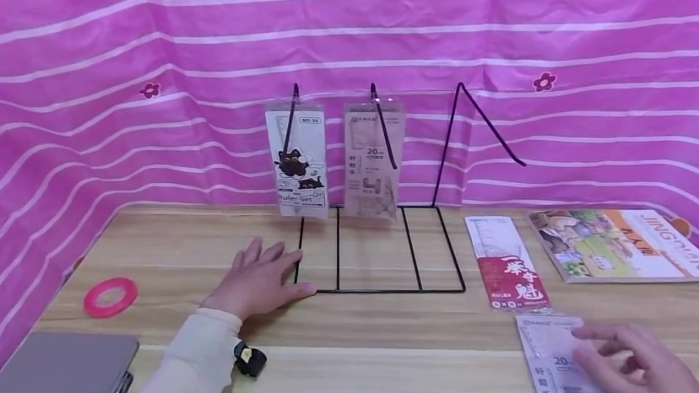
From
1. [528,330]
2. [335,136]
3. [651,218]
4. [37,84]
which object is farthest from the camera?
[651,218]

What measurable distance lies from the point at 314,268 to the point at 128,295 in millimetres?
275

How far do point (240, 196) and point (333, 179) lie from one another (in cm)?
18.3

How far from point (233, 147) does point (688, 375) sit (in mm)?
633

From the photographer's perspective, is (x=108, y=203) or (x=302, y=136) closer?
(x=302, y=136)

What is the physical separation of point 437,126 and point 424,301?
302mm

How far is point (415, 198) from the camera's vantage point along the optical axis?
74.6 centimetres

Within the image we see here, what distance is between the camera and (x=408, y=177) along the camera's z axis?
2.354 ft

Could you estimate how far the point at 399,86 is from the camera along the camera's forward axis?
0.582m

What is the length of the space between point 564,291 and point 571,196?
24.5cm

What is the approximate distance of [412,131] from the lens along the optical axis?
668 millimetres

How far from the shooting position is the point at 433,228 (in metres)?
0.713

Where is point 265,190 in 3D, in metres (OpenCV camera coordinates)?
(-0.151, -0.014, 0.700)

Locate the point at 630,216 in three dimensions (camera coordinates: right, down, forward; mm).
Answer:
(503, 37, 730)

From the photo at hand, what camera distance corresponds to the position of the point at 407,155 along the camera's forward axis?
68.2cm

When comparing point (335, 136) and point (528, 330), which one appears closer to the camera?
point (528, 330)

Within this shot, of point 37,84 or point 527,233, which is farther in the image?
point 527,233

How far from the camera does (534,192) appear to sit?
0.751m

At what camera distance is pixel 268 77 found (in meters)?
0.550

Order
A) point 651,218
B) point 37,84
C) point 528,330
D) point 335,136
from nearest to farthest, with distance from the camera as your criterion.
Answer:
point 37,84
point 528,330
point 335,136
point 651,218

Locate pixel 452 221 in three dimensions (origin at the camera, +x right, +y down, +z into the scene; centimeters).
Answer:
(18.7, 4.9, 73.1)

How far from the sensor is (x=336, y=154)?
2.147 ft

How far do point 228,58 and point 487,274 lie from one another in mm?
522
